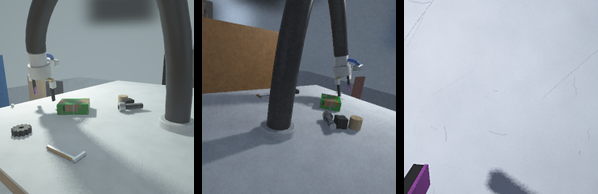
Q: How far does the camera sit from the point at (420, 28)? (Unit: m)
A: about 0.158 metres
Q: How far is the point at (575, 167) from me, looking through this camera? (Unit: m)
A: about 0.142 metres
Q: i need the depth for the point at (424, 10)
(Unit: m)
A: about 0.158 metres
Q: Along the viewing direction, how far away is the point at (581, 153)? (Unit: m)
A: about 0.142 metres
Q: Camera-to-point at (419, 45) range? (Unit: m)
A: about 0.158 metres
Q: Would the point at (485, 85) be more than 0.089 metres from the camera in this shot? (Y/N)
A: Y
